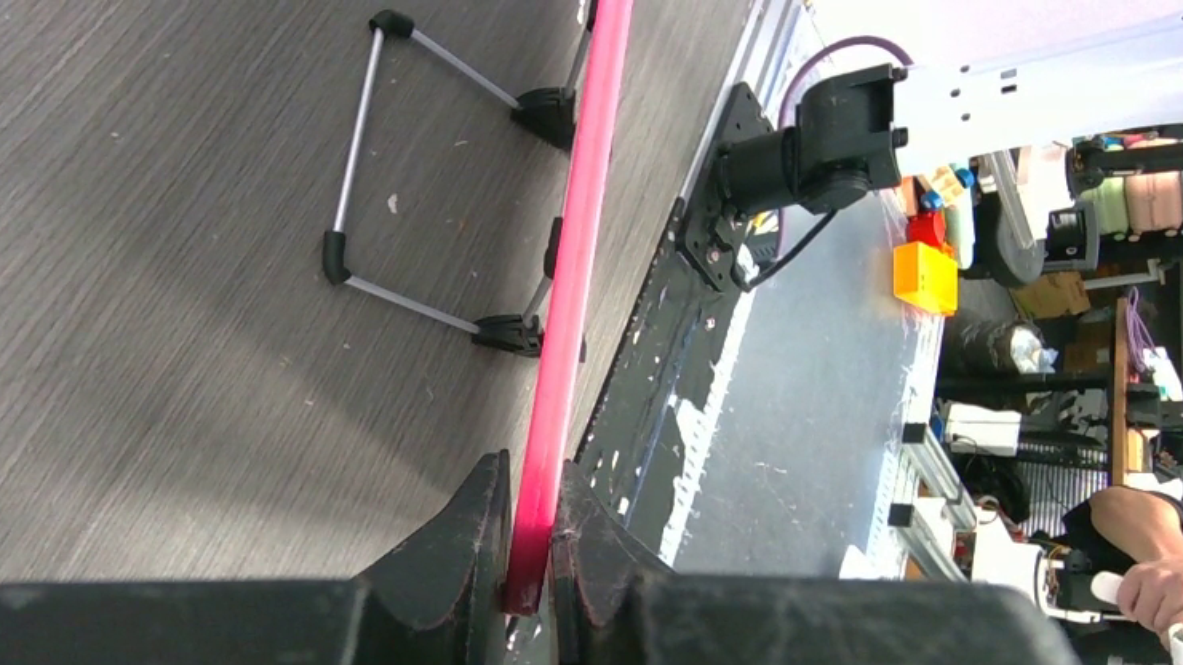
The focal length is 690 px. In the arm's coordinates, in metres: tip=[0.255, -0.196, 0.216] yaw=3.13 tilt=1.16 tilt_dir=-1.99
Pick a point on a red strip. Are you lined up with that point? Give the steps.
Red strip: at (542, 470)
Where the gripper would land if it went straight down: (211, 472)
Offset right in the image: about -0.026 m (measured in the arm's xy plane; from this camera angle, the point appears right of the landing spot)
Offset up in the image: about 0.000 m
Image right, in the arm's axes = (cos(yaw), sin(yaw)) = (cos(3.13), sin(3.13)) = (-1.000, 0.012)
Image up, in the arm's axes = (-sin(yaw), cos(yaw)) = (-0.012, -1.000)
Move = offset right * image right + offset up * image up = -0.026 * (-1.000, 0.012) + 0.000 * (-0.012, -1.000) = (0.026, 0.000) m
Target = tip + move = (0.255, -0.196) + (0.026, 0.000) = (0.281, -0.196) m
Distance to move = sqrt(0.026^2 + 0.000^2) = 0.026 m
Lined up (within 0.02 m)? 0.026 >= 0.02, so no
